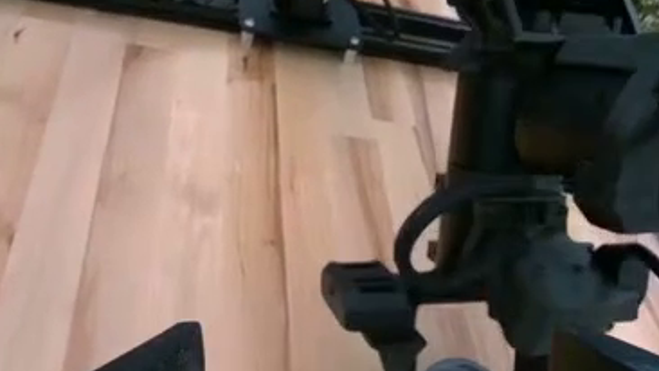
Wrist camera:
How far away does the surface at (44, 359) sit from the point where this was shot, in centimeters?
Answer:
Around 33.7 centimeters.
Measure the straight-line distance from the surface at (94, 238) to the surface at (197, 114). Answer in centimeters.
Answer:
Around 15.6 centimeters.
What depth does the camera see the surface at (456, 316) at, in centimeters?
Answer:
Around 43.9 centimeters.
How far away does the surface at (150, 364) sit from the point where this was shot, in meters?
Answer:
Around 0.082 meters.
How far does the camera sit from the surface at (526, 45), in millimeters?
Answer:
Around 259 millimeters.
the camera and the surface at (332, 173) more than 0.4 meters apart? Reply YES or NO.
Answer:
YES.
